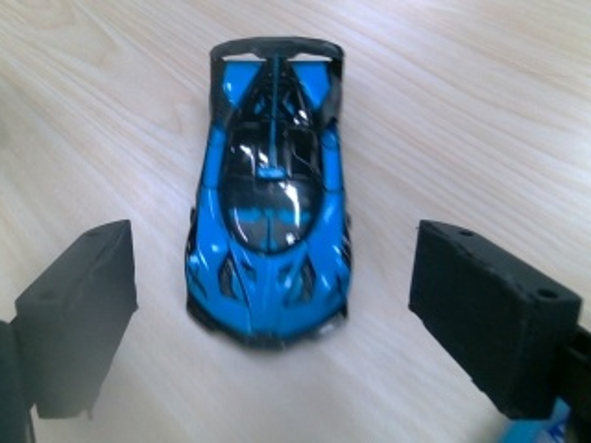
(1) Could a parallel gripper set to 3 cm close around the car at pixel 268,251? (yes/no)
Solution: No.
